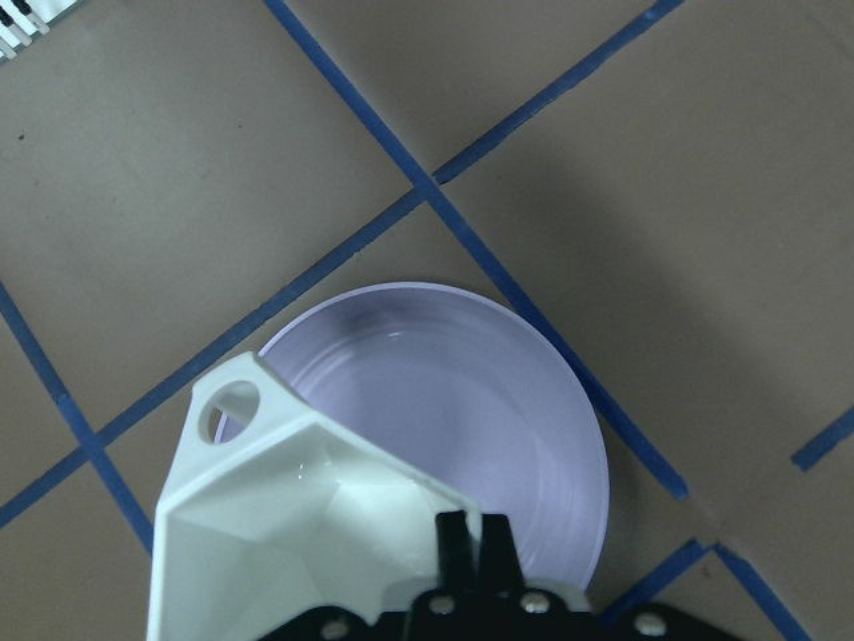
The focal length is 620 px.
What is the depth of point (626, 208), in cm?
34.7
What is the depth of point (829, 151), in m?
0.344
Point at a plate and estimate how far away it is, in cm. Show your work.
Location: (466, 401)
Edges: (335, 297), (608, 512)
Apparent span = √((608 − 335)² + (512 − 297)²) = 347 px
Real span ≈ 17.3 cm
Depth = focal length × real span / apparent span = 620 × 17.3 / 347 = 30.9 cm
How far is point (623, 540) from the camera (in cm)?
31.9
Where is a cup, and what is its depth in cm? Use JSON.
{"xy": [294, 521], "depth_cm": 19.9}
